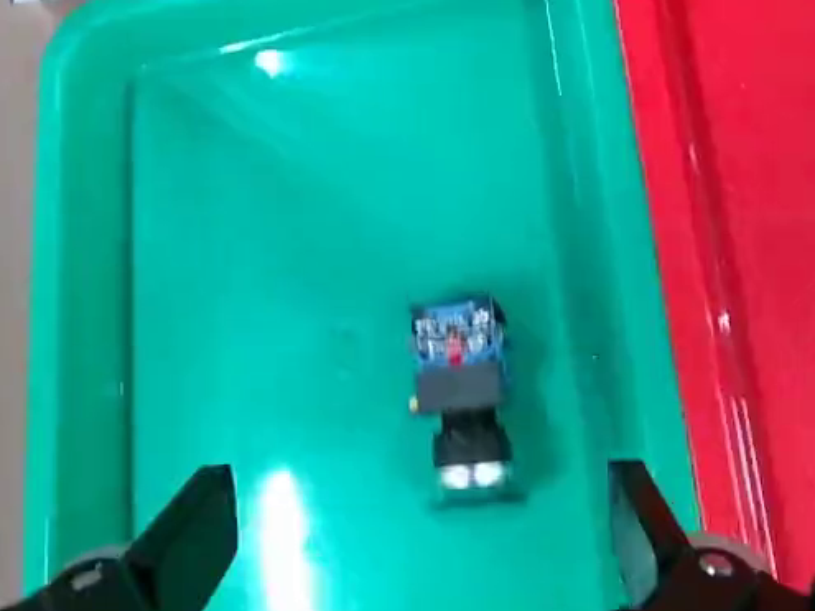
How does the arm need to move the fingertips, in the gripper frame, to reach the green tray seen at (84, 259)? Measure in millimeters.
165 mm to the left, 32 mm up, 137 mm forward
